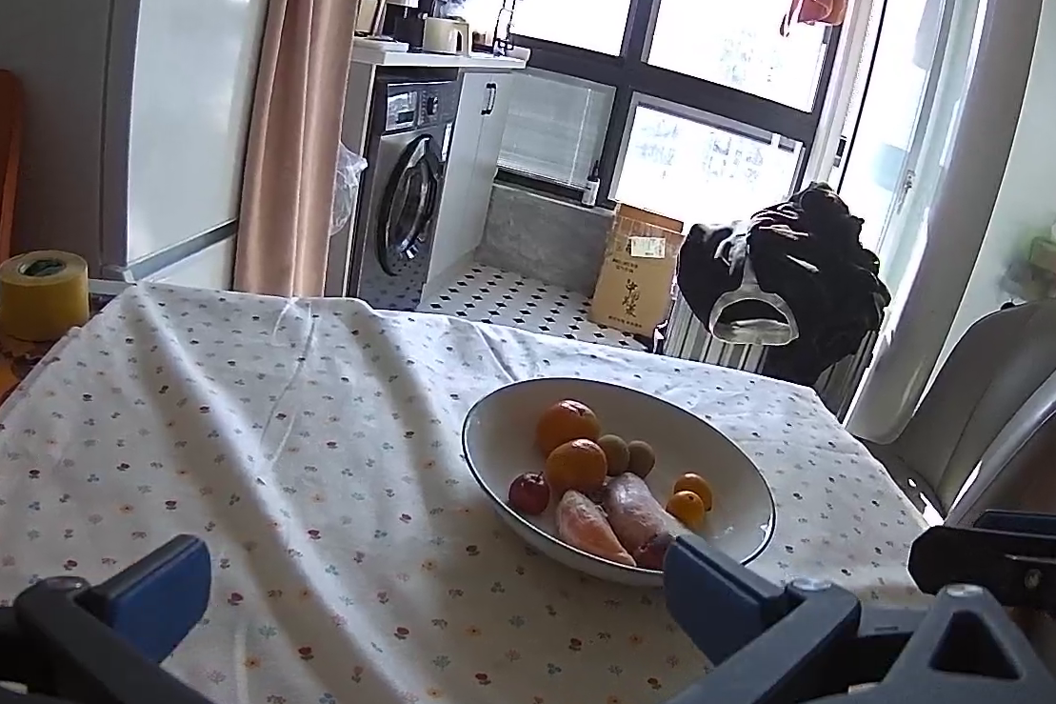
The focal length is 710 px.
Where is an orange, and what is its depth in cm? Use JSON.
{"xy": [567, 419], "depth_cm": 46.1}
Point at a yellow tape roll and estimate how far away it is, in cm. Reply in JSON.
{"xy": [43, 286], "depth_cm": 48.4}
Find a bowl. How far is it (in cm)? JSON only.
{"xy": [497, 428], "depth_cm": 45.5}
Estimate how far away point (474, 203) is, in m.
2.705
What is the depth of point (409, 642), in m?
0.321
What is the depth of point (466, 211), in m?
2.630
